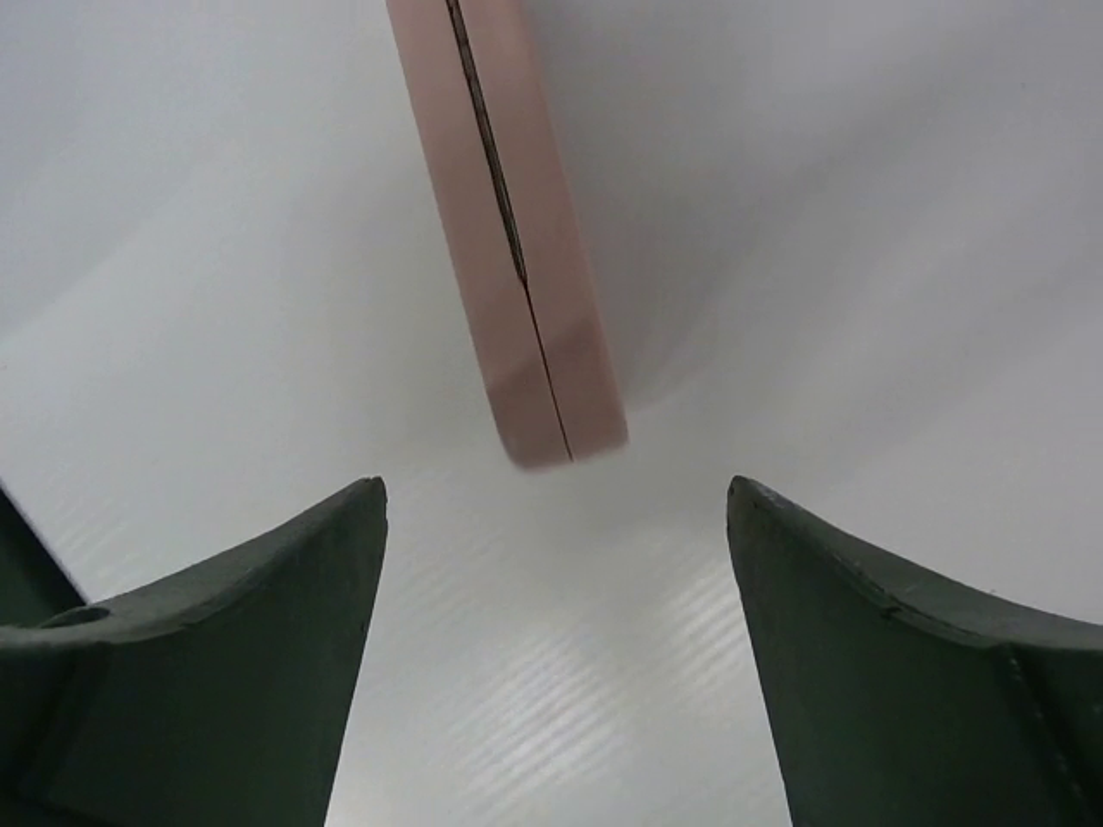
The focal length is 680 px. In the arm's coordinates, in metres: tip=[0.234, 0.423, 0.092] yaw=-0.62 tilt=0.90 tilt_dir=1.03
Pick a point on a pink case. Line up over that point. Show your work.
Pink case: pixel (469, 50)
Spot straight below the gripper: (579, 470)
Error right in the picture ≈ -0.018 m
Error up in the picture ≈ 0.099 m
Picture right, in the arm's axes = (cos(yaw), sin(yaw)) = (cos(-0.62), sin(-0.62)) = (0.814, -0.581)
Picture up, in the arm's axes = (-sin(yaw), cos(yaw)) = (0.581, 0.814)
Move = error right × picture right + error up × picture up = -0.018 × (0.814, -0.581) + 0.099 × (0.581, 0.814) = (0.043, 0.091) m
Target = tip + move = (0.234, 0.423) + (0.043, 0.091) = (0.277, 0.514) m
Distance to move = √(0.043² + 0.091²) = 0.101 m
Lined up before moving (within 0.02 m)? 0.101 ≥ 0.02, so no
